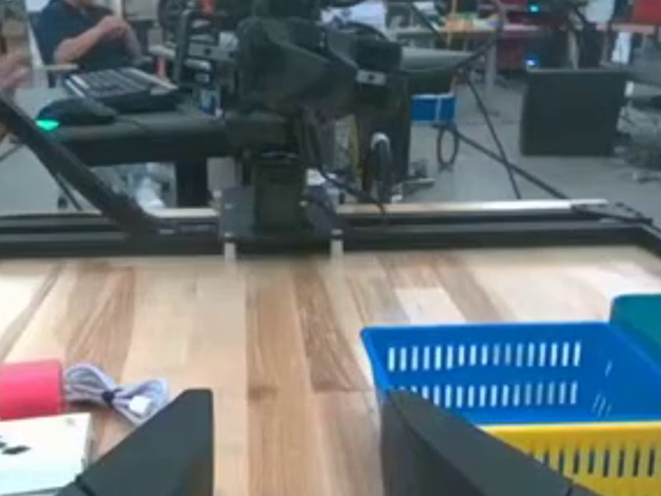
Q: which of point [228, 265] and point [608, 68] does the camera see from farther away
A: point [608, 68]
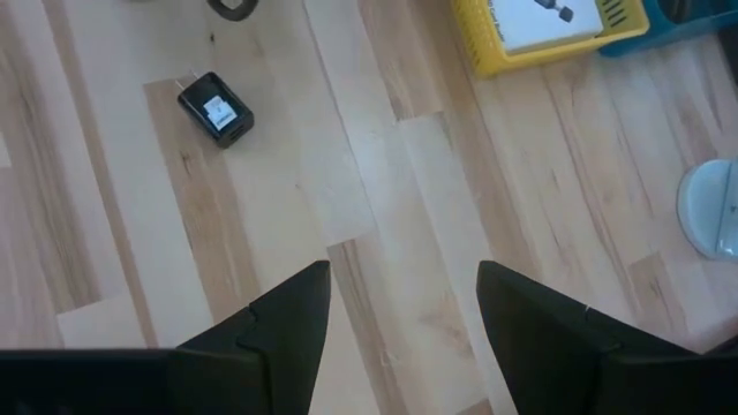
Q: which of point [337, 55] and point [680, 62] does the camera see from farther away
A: point [680, 62]
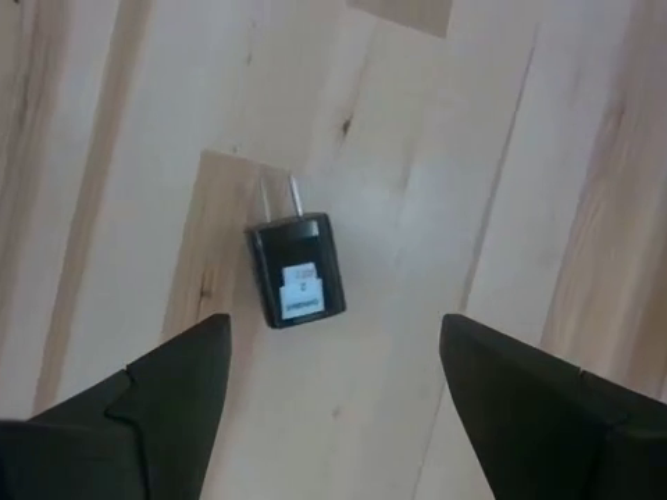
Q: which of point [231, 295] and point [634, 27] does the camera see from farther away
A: point [634, 27]
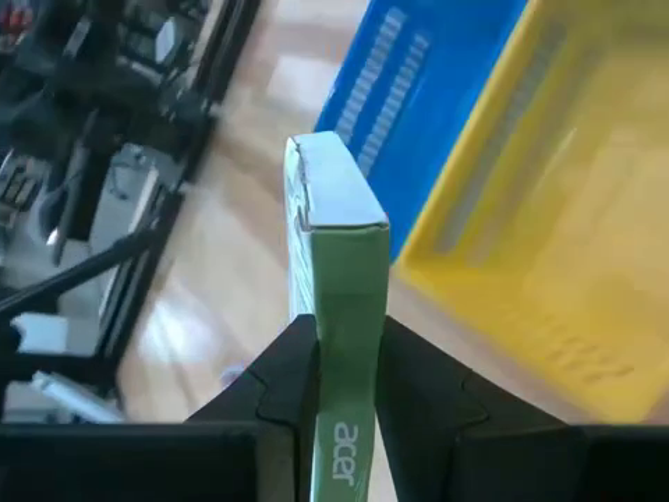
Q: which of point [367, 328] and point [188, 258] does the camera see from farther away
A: point [188, 258]
